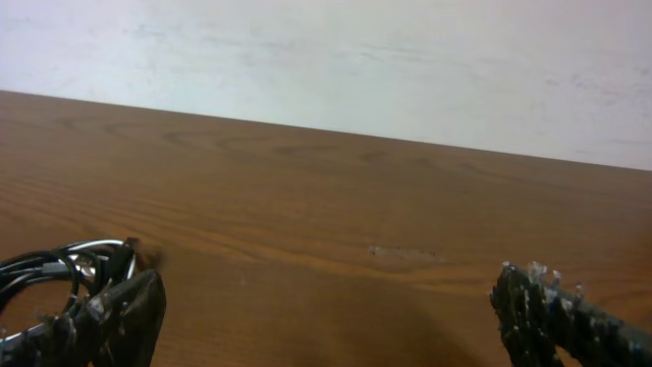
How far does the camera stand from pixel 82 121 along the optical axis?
558 millimetres

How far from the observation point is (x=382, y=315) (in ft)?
0.927

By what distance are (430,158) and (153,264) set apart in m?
0.420

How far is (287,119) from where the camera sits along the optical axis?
619 millimetres

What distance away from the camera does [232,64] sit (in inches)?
22.85

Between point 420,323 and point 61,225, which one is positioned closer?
point 420,323

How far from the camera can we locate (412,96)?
0.562m

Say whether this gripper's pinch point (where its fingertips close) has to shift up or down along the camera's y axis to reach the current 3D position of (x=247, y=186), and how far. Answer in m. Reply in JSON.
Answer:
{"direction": "up", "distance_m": 0.030}

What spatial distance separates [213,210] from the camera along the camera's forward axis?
38.4 cm

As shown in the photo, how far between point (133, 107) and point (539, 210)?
69.8 cm

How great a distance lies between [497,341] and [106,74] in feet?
2.445

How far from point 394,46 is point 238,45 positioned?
0.856ft

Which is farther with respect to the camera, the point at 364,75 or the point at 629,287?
the point at 364,75

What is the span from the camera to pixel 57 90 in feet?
2.178

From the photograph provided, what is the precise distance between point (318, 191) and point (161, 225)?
0.621 ft

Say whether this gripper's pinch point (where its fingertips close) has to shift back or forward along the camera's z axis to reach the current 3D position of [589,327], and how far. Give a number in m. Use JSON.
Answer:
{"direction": "back", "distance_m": 0.033}

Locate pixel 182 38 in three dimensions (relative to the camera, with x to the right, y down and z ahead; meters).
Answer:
(-0.243, -0.249, 0.570)

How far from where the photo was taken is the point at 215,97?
24.35 inches

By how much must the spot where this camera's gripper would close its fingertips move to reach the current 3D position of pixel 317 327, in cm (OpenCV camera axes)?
(-0.4, 8.4, 17.4)

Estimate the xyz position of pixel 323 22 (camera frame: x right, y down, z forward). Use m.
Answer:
(0.001, -0.252, 0.522)

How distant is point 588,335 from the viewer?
0.205 ft

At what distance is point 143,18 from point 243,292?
0.522 meters

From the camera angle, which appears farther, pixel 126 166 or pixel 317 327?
pixel 126 166

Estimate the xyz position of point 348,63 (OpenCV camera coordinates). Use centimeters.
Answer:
(4.3, -19.7, 54.9)

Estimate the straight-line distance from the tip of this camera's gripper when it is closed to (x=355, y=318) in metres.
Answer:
0.203

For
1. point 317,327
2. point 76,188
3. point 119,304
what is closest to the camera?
point 119,304

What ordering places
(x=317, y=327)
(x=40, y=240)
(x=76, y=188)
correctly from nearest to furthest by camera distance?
(x=317, y=327)
(x=40, y=240)
(x=76, y=188)
